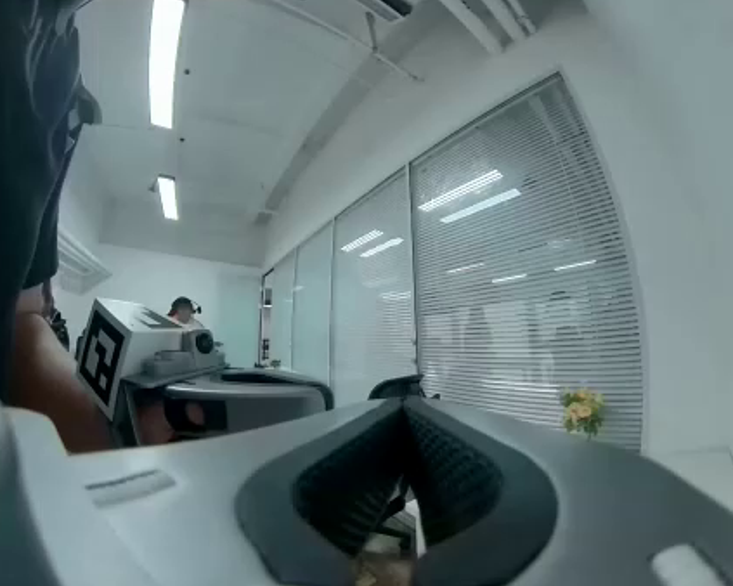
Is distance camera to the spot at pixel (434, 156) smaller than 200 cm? Yes
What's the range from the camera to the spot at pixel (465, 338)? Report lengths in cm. I'd say 125.0 cm.
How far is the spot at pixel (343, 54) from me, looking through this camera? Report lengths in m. About 1.748 m from the camera.
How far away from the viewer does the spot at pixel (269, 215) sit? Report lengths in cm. Close to 473.1 cm.
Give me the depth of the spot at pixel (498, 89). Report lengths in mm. 1081 mm or so.
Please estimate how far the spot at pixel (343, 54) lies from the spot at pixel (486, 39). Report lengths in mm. I get 1306 mm.
